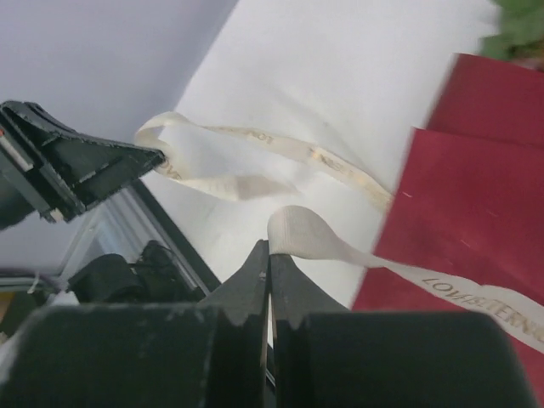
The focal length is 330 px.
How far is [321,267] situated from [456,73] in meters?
0.254

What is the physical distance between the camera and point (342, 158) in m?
0.417

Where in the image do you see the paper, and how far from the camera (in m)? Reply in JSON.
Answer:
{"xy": [476, 169], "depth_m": 0.294}

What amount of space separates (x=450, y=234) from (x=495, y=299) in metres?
0.065

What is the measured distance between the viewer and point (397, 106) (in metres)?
0.393

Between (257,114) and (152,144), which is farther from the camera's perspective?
(257,114)

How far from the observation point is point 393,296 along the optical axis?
1.083 feet

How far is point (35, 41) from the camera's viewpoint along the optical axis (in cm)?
50.8

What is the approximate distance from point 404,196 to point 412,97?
133 millimetres

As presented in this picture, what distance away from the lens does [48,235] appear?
2.370 feet

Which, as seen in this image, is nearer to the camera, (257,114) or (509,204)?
(509,204)

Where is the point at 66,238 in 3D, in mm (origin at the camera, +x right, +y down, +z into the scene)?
(-471, 67, 757)

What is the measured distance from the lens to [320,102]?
1.465 feet

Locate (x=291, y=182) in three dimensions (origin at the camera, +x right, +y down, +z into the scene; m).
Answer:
(0.026, -0.036, 0.449)

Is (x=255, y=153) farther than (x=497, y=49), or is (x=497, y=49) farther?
(x=255, y=153)

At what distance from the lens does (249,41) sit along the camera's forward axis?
531mm

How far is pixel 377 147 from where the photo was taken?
397mm

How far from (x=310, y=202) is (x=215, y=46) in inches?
13.27
